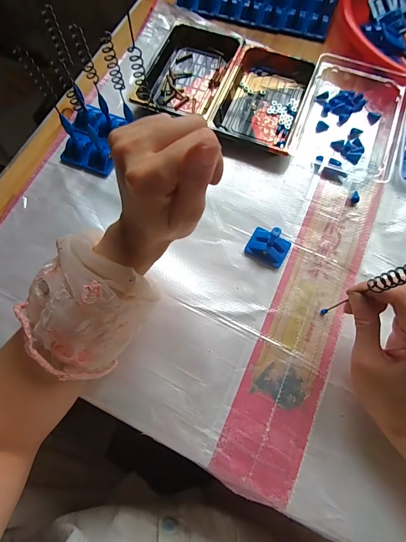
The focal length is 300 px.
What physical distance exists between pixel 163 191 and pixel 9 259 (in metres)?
0.254

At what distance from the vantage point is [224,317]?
0.321 meters

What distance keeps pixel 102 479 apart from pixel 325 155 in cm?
54.8

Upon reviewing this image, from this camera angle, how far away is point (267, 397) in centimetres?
30.0

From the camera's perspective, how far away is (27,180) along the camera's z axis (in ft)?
1.225

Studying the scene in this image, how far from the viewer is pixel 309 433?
11.41 inches

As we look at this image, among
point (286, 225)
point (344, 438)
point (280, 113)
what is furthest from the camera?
point (280, 113)

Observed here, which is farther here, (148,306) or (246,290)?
(246,290)

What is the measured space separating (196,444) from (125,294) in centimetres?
16.2

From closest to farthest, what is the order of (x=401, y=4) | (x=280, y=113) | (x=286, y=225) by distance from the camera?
(x=286, y=225) < (x=280, y=113) < (x=401, y=4)

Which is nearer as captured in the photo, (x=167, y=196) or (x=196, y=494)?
(x=167, y=196)

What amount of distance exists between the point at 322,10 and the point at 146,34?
268mm

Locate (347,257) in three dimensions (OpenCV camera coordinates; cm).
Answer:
(16.1, -1.6, 34.6)

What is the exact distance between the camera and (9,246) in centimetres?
34.0

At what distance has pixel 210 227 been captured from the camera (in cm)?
35.5

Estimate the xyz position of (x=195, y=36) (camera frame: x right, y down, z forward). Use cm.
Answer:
(-1.1, -34.9, 44.1)

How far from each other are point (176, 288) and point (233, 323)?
70mm

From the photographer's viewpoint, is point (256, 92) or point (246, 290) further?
point (256, 92)

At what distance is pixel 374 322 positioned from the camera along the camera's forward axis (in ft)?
0.842

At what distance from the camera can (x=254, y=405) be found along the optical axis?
0.981 feet

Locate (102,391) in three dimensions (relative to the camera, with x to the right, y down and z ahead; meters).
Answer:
(-0.099, 0.119, 0.302)

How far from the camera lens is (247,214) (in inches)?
14.20

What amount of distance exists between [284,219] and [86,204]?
239 millimetres
